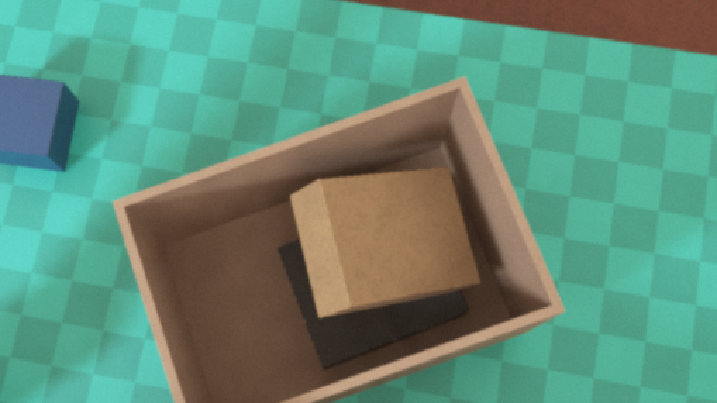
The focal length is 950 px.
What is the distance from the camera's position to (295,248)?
0.868 metres

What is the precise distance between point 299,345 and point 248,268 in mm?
88

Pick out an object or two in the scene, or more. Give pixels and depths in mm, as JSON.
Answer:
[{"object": "box", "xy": [28, 123], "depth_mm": 878}]

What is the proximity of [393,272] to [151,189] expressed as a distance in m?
0.206

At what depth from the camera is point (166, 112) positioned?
3.091 feet

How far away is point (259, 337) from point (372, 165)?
0.194 meters

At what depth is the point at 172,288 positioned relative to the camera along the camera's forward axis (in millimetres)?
867

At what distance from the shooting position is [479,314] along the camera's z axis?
0.896 meters

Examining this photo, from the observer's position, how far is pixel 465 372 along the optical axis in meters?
0.887

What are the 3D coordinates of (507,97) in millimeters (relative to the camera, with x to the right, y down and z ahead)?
(146, -102, 949)

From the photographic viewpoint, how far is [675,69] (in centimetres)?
95.7

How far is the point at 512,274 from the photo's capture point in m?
0.826

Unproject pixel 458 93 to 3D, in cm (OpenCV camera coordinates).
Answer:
(8.1, -8.8, 78.3)

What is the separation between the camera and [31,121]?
878 mm
